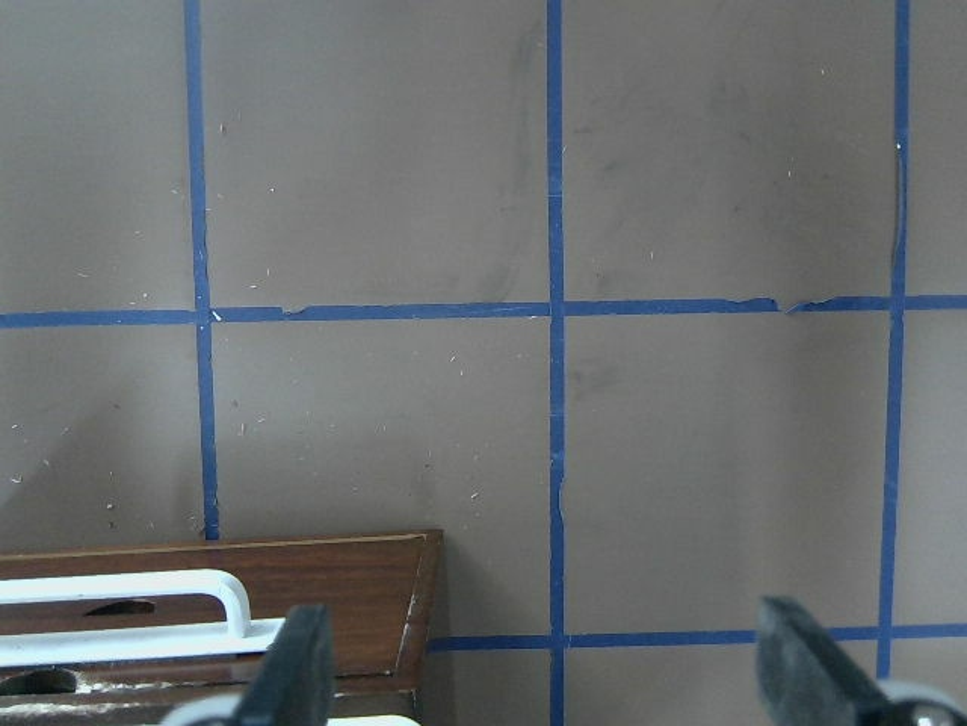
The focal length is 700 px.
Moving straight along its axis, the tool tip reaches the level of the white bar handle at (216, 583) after 19cm.
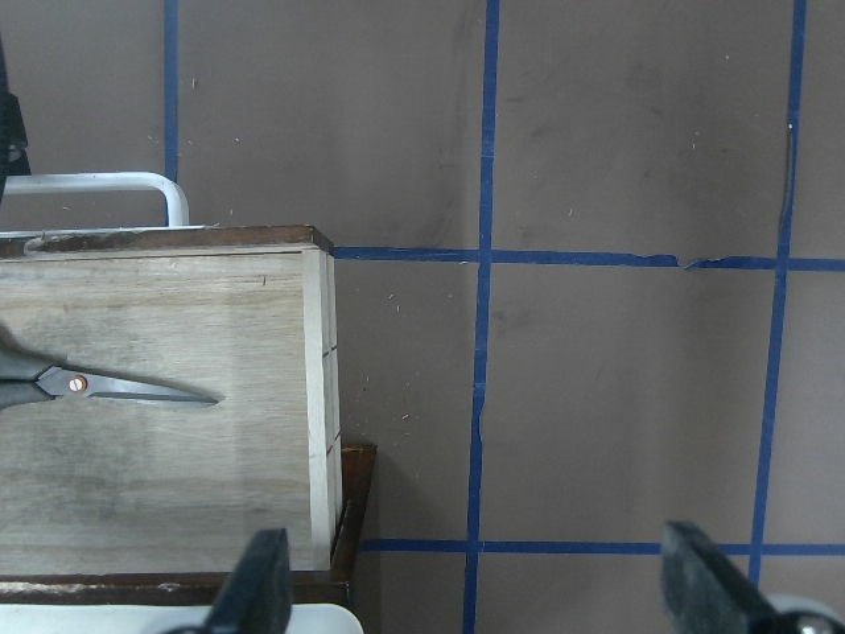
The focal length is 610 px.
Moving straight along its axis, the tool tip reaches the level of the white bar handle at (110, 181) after 18cm.
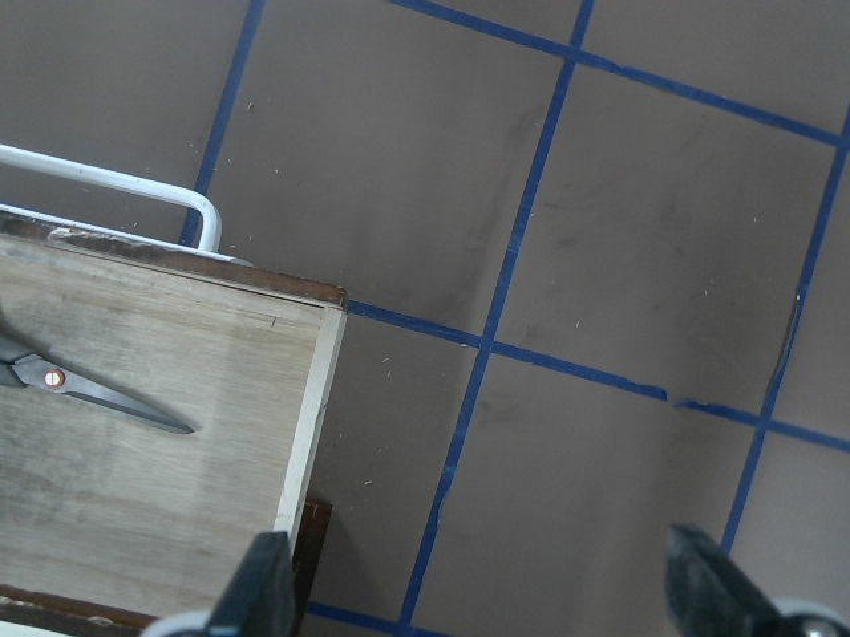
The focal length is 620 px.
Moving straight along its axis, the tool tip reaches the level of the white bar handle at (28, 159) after 17cm.
